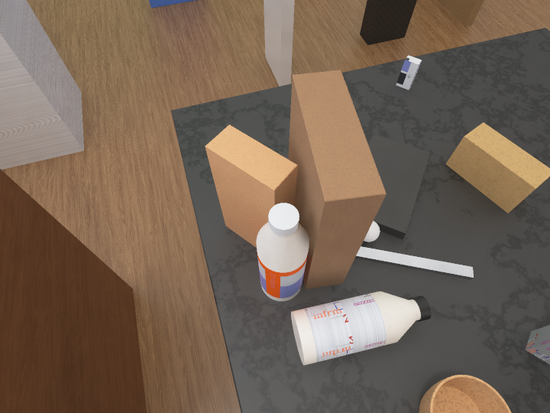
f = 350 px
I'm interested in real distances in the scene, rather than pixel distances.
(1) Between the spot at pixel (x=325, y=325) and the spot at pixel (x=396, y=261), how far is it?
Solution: about 16 cm
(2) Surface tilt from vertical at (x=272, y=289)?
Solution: about 0 deg
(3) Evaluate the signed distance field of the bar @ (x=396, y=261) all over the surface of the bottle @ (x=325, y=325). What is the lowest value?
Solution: about 5 cm
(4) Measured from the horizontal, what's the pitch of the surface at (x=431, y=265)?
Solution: about 1 deg
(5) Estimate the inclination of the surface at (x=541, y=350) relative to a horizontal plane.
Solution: about 90 deg
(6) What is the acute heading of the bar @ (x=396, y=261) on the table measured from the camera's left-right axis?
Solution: about 12 deg
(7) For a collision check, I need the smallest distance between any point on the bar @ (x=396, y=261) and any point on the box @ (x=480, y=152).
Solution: about 13 cm
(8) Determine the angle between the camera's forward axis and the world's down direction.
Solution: about 31 deg
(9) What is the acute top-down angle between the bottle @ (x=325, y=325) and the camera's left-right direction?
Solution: about 13 deg
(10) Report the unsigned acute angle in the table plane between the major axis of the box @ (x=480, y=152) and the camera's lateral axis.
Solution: about 53 deg
